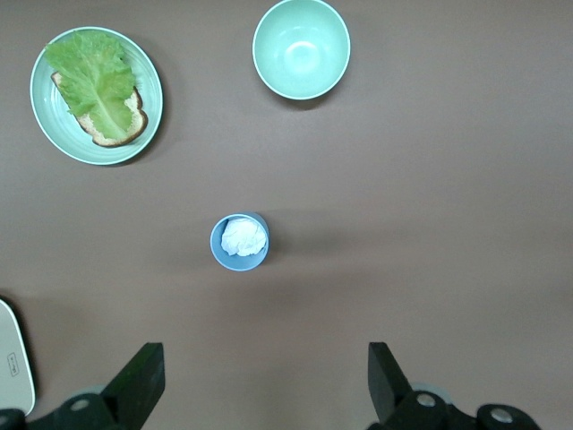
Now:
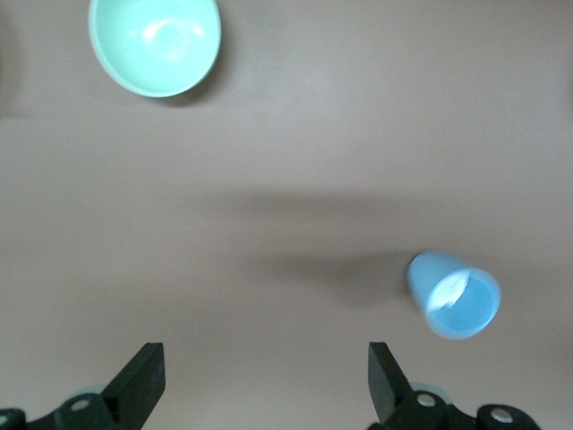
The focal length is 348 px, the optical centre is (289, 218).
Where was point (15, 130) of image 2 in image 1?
[180, 144]
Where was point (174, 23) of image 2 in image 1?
[305, 45]
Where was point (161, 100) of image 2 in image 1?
[297, 105]
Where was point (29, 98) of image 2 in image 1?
[192, 118]
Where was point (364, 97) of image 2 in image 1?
[456, 82]
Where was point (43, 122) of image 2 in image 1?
[202, 135]
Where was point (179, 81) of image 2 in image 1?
[314, 87]
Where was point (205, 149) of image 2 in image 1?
[332, 139]
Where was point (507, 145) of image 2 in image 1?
out of view
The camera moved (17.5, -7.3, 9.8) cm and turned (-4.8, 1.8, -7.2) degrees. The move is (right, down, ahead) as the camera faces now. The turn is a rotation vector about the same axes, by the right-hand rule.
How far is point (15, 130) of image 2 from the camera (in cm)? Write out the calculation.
Match in image 1: (180, 144)
Lens distortion: small
With the camera's turn undone = (180, 144) rotated by (4.8, -1.8, 7.2) degrees = (178, 98)
Parallax in x = 178 − 15 = 163 px
Pixels from centre = 178 − 289 = -111 px
Depth = (focal length × move right − pixels from centre × move ahead) / parallax = (348 × 17.5 − (-111) × 9.8) / 163 = (6090 − (-1087.8)) / 163 = 7177.8 / 163 = 44.0 cm
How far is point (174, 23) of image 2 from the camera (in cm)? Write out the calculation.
Match in image 1: (305, 45)
Lens distortion: small
With the camera's turn undone = (305, 45) rotated by (4.8, -1.8, 7.2) degrees = (319, 10)
Parallax in x = 319 − 174 = 145 px
Pixels from centre = 319 − 289 = 30 px
Depth = (focal length × move right − pixels from centre × move ahead) / parallax = (348 × 17.5 − 30 × 9.8) / 145 = (6090 − 294) / 145 = 5796 / 145 = 40.0 cm
